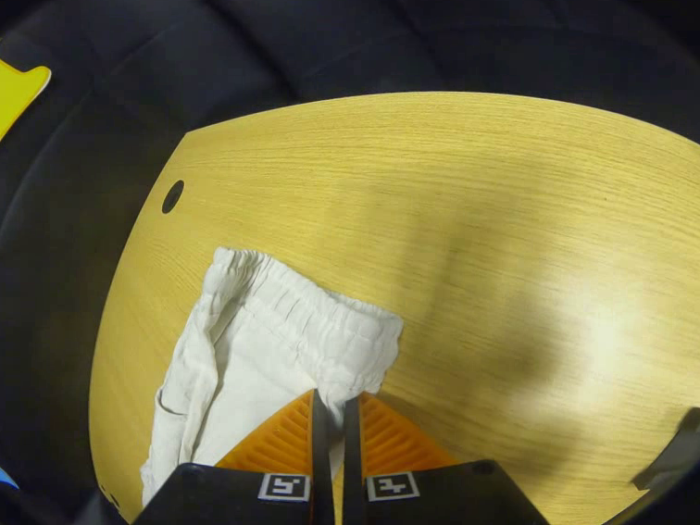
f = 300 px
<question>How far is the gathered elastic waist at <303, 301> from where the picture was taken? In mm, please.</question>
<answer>~165 mm</answer>
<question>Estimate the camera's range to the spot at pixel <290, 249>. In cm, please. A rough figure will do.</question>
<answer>~21 cm</answer>
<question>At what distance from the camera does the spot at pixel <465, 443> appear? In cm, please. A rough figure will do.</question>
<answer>~11 cm</answer>
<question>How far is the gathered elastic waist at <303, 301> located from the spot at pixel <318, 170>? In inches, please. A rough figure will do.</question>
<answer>~5 in</answer>
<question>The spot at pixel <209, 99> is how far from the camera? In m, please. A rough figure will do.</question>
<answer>~0.44 m</answer>
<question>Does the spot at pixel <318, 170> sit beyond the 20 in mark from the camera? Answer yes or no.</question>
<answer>No</answer>
